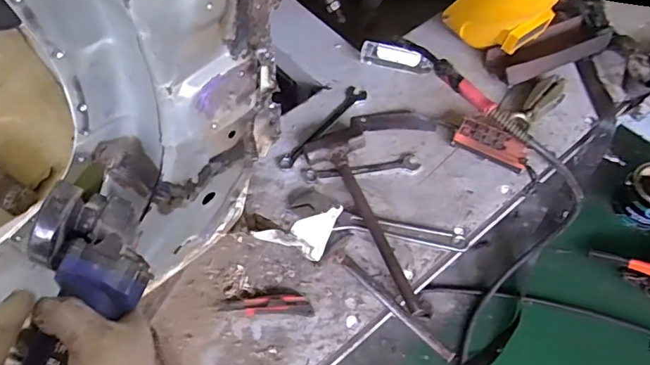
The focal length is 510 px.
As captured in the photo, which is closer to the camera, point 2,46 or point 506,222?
point 2,46

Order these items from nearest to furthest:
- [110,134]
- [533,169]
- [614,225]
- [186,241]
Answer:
[110,134]
[186,241]
[533,169]
[614,225]

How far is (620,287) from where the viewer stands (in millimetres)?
1504

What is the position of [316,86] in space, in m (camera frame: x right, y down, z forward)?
(-0.020, -0.239, 1.282)

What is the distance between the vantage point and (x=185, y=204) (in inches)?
21.76

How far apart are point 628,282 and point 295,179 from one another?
106.2cm

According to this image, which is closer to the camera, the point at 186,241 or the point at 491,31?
the point at 186,241

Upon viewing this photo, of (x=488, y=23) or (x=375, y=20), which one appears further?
(x=375, y=20)

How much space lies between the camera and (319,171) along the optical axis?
112.3 cm

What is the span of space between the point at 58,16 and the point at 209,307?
68.9 centimetres

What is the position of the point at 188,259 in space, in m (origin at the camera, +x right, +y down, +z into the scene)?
(-0.175, 0.099, 0.652)

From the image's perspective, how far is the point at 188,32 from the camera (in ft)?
1.27

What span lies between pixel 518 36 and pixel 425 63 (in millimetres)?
217

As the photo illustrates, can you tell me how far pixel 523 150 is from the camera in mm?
1100

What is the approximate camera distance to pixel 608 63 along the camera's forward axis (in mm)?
1259

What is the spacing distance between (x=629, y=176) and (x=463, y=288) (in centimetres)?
60.5

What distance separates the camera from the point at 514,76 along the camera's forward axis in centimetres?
121.6

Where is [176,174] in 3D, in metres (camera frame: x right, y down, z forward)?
(-0.146, -0.008, 0.505)

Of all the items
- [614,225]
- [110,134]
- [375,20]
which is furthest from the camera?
[375,20]

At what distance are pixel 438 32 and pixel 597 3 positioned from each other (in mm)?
410

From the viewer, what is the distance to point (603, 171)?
5.323ft

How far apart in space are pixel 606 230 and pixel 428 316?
2.190 feet

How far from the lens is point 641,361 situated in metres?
1.43
